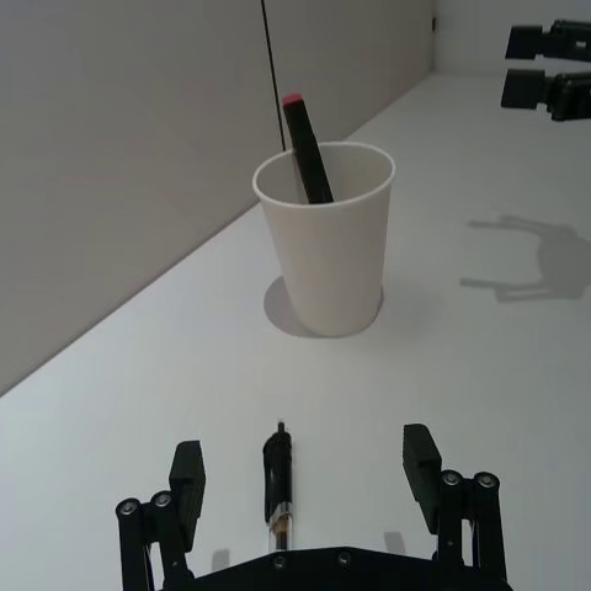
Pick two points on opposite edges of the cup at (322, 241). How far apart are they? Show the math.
Physical span ≈ 7.3 cm
Edges: (277, 256), (387, 220)
Span in pixels = √((387 − 277)² + (256 − 220)²) = 116 px
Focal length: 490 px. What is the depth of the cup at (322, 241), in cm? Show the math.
Depth = focal length × physical span / span in pixels = 490 × 7.3 / 116 = 30.8 cm
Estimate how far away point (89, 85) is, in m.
0.343
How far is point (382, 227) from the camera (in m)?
0.294
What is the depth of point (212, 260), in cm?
44.9
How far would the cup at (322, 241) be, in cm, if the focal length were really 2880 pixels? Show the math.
Depth = focal length × physical span / span in pixels = 2880 × 7.3 / 116 = 181.2 cm
